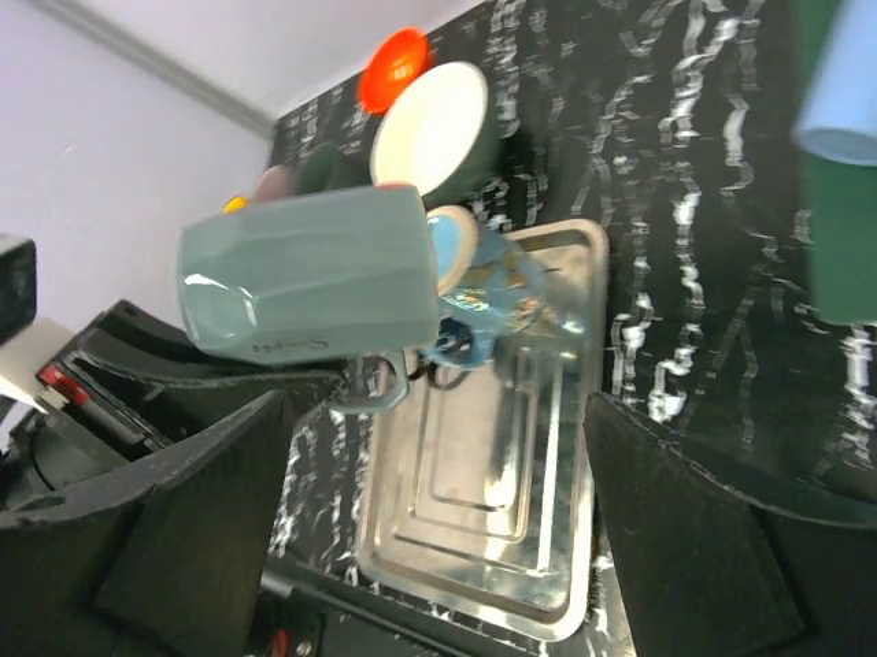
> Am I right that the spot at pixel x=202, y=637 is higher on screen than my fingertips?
No.
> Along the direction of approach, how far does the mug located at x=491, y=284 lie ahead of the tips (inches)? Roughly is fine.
9 in.
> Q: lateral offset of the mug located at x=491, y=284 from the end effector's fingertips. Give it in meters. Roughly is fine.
0.04 m to the right.
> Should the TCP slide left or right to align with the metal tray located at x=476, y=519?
Right.
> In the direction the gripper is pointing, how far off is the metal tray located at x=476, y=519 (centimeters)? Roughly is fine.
10 cm.
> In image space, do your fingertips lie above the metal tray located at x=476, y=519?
Yes.
